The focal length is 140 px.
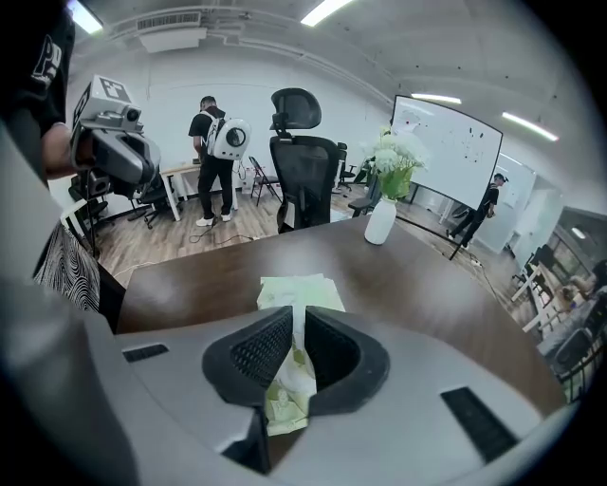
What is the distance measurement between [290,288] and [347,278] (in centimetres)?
13.6

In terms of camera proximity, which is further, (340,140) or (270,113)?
(340,140)

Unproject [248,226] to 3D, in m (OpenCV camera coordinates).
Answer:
(-0.696, -0.164, 1.832)

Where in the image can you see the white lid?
[290,365]

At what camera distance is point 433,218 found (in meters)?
2.932

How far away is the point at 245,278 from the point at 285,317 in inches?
6.97

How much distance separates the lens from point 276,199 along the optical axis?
264.4cm

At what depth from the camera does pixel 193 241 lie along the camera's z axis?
4.879 feet

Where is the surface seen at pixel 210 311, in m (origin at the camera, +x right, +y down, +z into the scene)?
(-0.142, 0.114, 0.186)

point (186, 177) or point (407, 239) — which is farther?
point (186, 177)

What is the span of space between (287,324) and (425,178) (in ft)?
6.027

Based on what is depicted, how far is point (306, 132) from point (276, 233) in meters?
2.604

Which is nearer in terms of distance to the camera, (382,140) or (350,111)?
(382,140)

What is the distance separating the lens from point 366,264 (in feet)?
1.000

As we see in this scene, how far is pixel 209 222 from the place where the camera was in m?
1.751

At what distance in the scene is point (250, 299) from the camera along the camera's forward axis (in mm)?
214

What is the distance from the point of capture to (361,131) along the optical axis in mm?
3289

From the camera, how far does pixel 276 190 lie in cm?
282.1
